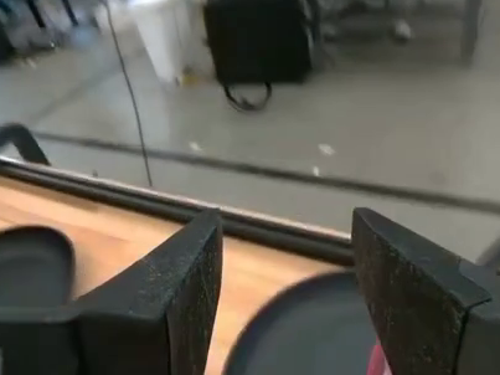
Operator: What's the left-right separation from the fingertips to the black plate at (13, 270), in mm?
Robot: 268 mm left
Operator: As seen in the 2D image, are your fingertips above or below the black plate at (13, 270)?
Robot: above
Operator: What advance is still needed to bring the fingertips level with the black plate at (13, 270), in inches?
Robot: 10 in
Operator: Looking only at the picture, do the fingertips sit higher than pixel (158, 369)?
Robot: yes
